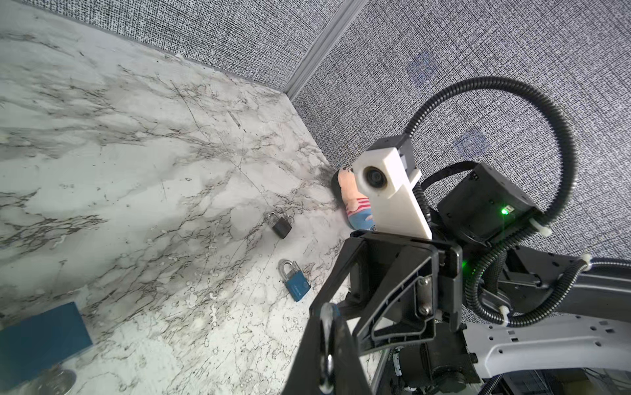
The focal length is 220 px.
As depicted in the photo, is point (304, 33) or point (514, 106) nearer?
point (514, 106)

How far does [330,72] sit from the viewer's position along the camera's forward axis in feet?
2.406

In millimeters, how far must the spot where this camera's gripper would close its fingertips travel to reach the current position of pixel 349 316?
99

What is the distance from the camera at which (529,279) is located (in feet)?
0.791

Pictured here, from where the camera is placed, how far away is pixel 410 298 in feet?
0.547

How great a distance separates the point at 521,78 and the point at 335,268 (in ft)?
2.106

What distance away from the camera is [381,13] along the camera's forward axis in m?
0.631

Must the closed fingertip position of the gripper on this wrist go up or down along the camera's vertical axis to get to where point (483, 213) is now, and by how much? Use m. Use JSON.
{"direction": "up", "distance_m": 0.041}

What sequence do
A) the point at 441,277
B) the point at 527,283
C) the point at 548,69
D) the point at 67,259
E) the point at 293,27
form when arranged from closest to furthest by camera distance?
the point at 441,277, the point at 67,259, the point at 527,283, the point at 548,69, the point at 293,27

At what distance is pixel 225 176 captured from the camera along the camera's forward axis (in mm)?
388

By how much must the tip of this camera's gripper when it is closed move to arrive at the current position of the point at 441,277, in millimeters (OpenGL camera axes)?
(90, -3, -75)

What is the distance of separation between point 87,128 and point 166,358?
27.5cm

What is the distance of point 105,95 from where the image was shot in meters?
0.312

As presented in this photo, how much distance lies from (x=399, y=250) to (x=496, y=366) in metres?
0.313

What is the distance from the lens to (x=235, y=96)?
1.757 ft

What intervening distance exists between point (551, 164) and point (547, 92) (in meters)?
0.152

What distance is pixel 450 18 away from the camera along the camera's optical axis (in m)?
0.558

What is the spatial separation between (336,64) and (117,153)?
64.3 cm

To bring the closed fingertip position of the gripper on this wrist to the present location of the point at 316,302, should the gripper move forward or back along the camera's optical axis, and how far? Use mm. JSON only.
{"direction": "forward", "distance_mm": 62}

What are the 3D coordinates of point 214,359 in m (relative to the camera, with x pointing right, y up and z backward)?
(-0.123, -0.163, -0.245)

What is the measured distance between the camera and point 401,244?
7.07 inches

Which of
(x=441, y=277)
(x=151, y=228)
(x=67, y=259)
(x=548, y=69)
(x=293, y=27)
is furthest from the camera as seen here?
(x=293, y=27)

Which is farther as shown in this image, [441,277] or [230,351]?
[230,351]

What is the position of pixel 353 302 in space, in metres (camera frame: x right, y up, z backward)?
(0.025, -0.084, -0.198)

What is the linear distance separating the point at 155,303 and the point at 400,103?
0.685 metres

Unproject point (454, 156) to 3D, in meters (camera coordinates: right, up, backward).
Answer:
(0.352, 0.118, -0.603)

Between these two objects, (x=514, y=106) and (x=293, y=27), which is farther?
(x=293, y=27)
